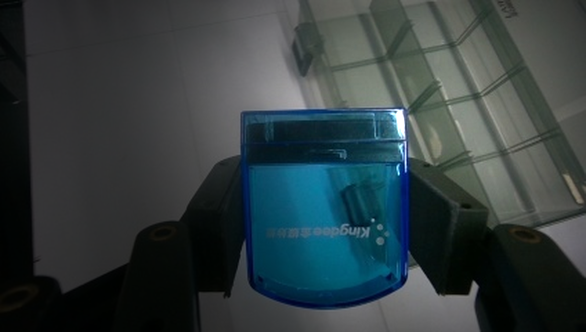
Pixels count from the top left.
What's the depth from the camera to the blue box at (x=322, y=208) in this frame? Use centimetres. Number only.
8.1
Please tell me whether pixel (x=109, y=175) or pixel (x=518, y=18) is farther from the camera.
pixel (x=518, y=18)
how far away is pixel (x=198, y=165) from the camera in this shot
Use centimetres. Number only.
20.7
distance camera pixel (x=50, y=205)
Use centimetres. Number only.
19.3
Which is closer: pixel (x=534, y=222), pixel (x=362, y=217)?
pixel (x=362, y=217)
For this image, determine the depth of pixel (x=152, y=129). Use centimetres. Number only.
21.1
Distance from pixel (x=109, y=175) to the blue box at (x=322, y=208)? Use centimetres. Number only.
17.7
